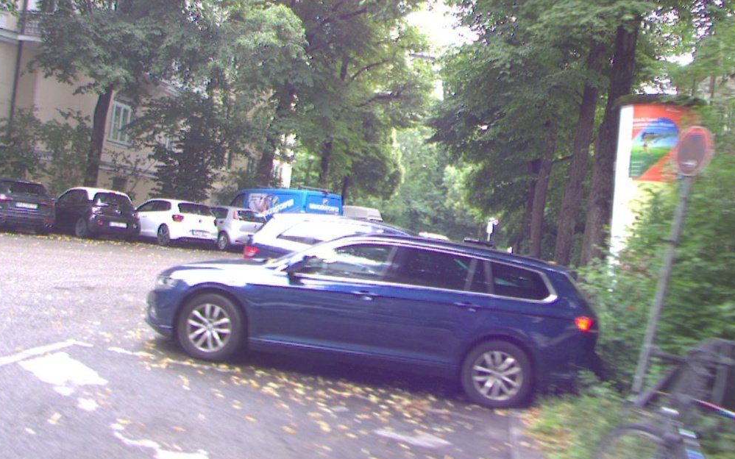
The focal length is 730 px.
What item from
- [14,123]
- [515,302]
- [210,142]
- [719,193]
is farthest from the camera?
[210,142]

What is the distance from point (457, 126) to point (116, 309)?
95.9 ft

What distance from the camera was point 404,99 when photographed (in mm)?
44931

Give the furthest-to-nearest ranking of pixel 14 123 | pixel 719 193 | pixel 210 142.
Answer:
pixel 210 142 → pixel 14 123 → pixel 719 193

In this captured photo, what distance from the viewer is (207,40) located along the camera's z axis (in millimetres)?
22350

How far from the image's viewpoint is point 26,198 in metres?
19.1

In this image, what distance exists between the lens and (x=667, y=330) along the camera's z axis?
21.8ft

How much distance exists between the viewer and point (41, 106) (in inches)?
1154

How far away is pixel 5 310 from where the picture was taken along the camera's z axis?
8359 mm

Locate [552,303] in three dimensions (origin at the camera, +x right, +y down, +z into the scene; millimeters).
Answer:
(1778, 686, 6863)

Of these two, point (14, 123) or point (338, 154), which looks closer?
point (14, 123)

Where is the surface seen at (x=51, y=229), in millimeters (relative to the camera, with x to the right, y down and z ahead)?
(-8377, -21, 19969)

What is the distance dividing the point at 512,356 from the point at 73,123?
26201 millimetres

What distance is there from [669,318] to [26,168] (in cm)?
2217

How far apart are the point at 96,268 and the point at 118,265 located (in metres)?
1.25

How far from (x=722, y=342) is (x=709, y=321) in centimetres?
21

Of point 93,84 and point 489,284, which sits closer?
point 489,284

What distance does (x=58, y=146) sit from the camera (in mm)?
24019

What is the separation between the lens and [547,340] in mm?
6725

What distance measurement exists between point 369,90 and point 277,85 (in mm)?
15737

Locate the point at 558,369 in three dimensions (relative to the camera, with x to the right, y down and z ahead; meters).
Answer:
(1.81, 1.27, 6.74)

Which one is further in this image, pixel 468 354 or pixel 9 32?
pixel 9 32

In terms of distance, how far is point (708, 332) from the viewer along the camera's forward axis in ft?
20.7
